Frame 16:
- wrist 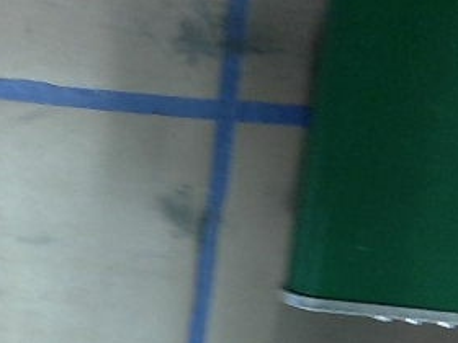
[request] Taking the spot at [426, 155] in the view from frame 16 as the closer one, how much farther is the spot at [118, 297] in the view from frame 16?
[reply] 62 millimeters
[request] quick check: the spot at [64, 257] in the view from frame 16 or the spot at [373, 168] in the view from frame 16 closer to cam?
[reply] the spot at [373, 168] in the view from frame 16
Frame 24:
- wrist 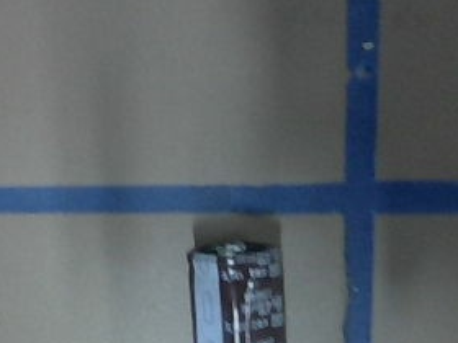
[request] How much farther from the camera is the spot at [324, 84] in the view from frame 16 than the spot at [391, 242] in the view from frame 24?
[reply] 65 millimeters
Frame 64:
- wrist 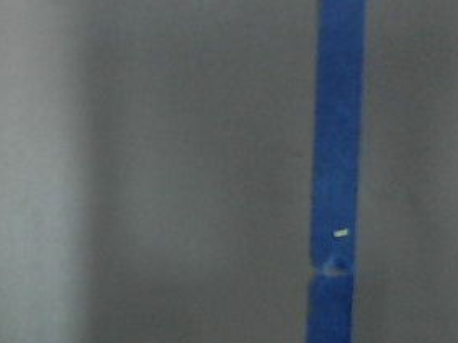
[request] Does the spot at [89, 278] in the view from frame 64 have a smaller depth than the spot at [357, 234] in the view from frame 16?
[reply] yes
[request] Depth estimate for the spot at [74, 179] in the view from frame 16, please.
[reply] 386 millimeters
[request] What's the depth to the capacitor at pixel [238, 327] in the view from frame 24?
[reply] 239 millimeters
